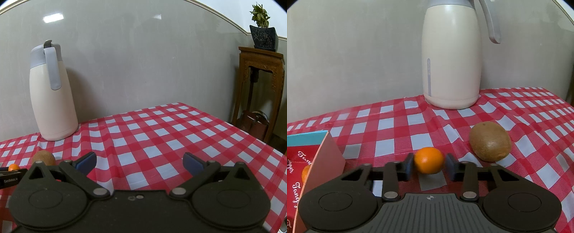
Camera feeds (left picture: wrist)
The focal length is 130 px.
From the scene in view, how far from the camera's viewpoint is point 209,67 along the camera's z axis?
59.5 cm

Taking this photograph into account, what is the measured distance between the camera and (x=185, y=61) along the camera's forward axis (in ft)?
1.735

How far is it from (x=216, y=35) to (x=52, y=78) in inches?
31.56

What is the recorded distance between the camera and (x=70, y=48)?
1.132 ft

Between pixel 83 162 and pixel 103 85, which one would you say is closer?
pixel 83 162

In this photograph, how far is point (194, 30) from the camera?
0.486 m

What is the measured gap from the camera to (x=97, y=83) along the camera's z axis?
0.428 metres

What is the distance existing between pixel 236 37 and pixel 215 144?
89.7cm

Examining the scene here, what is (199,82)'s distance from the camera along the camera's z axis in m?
0.604

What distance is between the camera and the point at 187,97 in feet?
1.978

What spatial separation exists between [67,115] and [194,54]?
57.9cm

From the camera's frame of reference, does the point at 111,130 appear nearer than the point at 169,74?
Yes

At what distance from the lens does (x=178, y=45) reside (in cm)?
48.8

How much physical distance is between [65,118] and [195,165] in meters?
0.322

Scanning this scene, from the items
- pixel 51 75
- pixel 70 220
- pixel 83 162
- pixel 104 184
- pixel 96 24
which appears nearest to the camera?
pixel 70 220

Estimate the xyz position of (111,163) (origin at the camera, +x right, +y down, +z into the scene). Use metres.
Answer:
(-0.053, 0.077, 0.233)

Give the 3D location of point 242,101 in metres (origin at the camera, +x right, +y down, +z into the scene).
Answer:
(0.774, -0.149, 0.782)

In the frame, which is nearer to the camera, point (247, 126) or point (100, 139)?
point (100, 139)

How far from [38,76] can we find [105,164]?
0.258 meters

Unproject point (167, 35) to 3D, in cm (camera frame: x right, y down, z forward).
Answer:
(11.2, -34.8, 45.5)

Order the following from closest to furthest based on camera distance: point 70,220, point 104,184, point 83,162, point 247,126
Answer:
1. point 70,220
2. point 83,162
3. point 104,184
4. point 247,126

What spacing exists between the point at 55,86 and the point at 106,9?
1.118 ft

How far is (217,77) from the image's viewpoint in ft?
2.125
